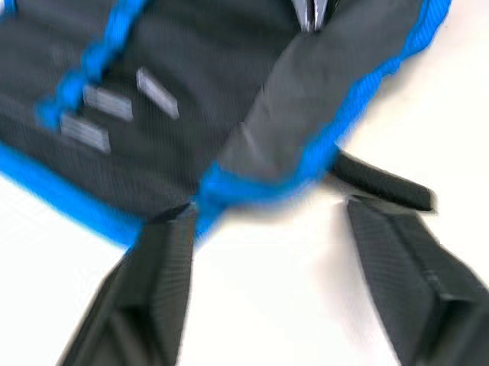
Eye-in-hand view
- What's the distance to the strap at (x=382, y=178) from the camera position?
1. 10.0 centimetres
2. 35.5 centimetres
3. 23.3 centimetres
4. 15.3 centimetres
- 1
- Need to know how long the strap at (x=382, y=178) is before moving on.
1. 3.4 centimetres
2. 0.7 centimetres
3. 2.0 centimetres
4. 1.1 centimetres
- 1
